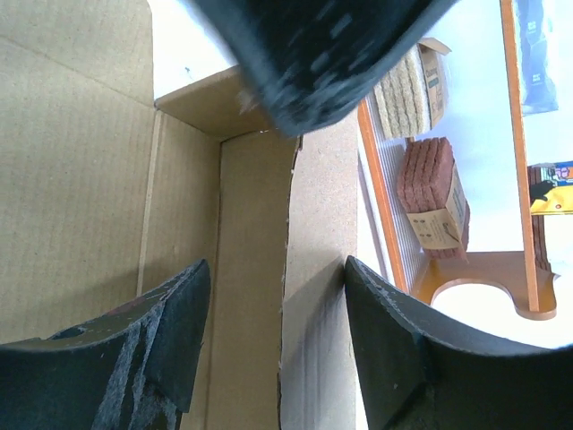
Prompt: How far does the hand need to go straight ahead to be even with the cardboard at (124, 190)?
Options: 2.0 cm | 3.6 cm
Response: 3.6 cm

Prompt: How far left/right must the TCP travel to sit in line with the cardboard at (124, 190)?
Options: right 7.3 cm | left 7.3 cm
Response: left 7.3 cm

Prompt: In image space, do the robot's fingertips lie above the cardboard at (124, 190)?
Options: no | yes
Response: no

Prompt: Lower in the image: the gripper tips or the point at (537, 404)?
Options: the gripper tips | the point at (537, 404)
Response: the point at (537, 404)

